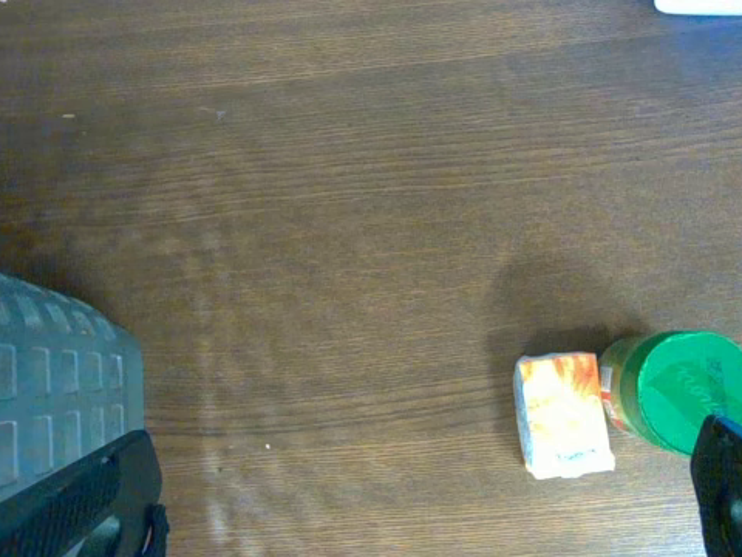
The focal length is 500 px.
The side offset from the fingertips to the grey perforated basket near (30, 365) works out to 18.5 centimetres to the left.
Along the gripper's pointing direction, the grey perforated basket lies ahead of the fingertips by 12.6 centimetres.
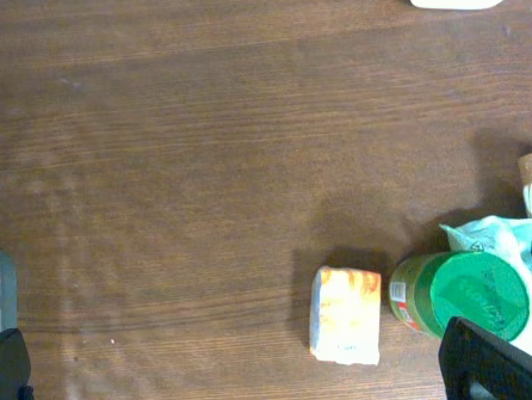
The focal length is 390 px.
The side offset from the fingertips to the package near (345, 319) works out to 9.8 centimetres to the right.
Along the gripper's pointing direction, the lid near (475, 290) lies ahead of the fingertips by 14.3 centimetres.
